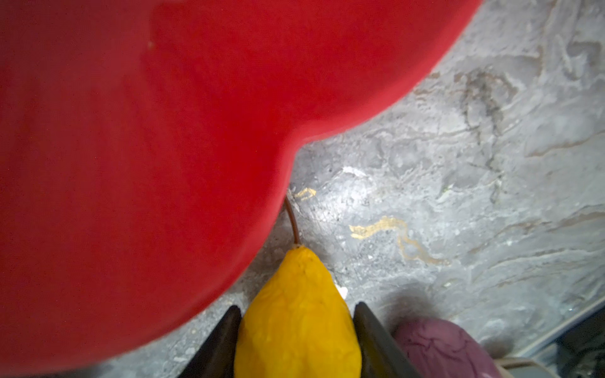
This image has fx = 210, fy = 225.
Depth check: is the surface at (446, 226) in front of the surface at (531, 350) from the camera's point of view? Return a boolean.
True
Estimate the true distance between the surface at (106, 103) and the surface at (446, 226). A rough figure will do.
Around 0.17 m, point to point.
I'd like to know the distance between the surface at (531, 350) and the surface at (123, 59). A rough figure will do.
I'd say 0.33 m.
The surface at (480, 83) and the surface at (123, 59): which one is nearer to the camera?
The surface at (123, 59), it seems.
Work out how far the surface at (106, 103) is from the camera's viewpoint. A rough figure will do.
0.07 m.
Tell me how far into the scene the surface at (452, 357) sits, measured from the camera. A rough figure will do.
I'd estimate 0.11 m.
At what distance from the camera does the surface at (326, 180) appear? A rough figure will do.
The camera is 0.10 m from the surface at (326, 180).
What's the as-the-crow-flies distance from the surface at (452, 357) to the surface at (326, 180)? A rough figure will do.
Just about 0.11 m.
